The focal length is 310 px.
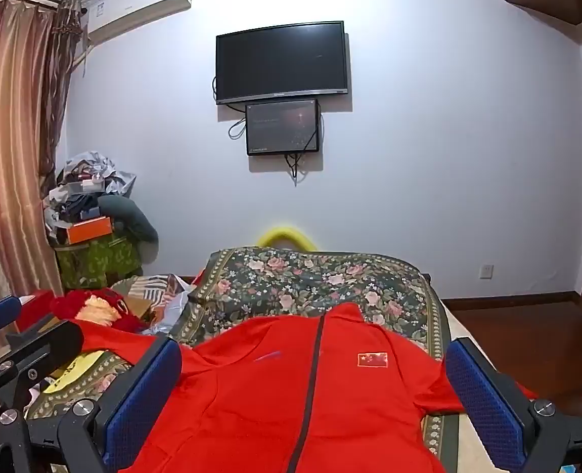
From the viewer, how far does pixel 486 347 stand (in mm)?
1297

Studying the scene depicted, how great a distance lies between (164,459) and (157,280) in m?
1.053

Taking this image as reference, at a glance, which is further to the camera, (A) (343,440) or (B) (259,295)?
(B) (259,295)

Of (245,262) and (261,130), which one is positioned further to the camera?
(261,130)

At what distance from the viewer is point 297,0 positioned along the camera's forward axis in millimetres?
1447

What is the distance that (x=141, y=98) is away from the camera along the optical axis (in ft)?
5.708

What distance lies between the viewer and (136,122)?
1785 mm

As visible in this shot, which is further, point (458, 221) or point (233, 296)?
point (458, 221)

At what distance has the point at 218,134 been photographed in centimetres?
172.6

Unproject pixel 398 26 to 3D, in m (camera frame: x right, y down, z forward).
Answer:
(0.583, -1.212, 1.399)

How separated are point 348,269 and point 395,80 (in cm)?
116.2

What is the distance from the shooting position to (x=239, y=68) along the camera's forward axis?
154.6 cm

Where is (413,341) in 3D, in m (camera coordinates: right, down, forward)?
(0.289, 0.248, 0.666)

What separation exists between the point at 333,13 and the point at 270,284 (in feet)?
5.068

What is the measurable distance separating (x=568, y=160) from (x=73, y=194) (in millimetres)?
3177

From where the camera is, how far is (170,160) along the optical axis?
1.811 metres

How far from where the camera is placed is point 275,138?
1602 millimetres

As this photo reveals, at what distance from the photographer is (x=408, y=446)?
12.66 inches

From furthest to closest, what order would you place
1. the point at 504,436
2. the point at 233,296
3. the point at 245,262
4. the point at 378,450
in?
the point at 245,262 > the point at 233,296 > the point at 378,450 > the point at 504,436

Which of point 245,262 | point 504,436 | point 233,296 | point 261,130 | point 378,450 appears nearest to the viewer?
point 504,436

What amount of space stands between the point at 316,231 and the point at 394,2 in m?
1.478

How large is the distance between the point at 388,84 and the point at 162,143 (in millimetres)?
1391

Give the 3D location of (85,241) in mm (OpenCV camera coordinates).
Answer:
(-1169, 10, 1488)
